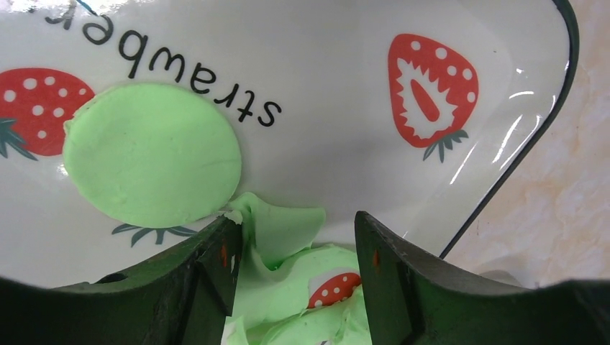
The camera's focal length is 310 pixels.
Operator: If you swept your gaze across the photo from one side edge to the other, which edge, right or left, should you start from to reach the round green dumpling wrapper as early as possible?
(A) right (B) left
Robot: (B) left
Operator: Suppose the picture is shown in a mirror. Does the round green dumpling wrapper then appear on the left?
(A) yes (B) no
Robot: (B) no
